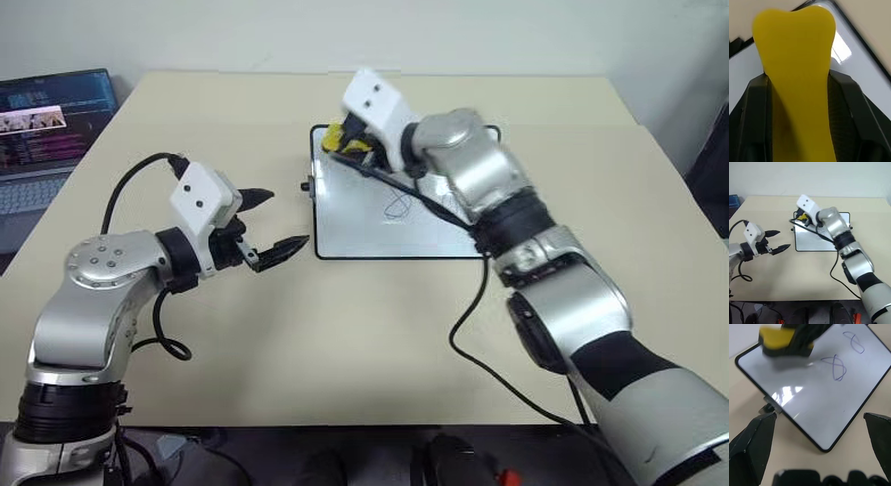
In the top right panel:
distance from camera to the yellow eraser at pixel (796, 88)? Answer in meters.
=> 0.094 meters.
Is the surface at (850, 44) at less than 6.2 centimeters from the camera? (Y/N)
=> N
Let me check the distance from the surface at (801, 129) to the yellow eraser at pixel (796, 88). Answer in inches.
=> They're about 0.7 inches apart.
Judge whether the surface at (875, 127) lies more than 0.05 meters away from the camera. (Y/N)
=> Y
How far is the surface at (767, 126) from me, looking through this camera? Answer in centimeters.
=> Depth: 6.6 centimeters.
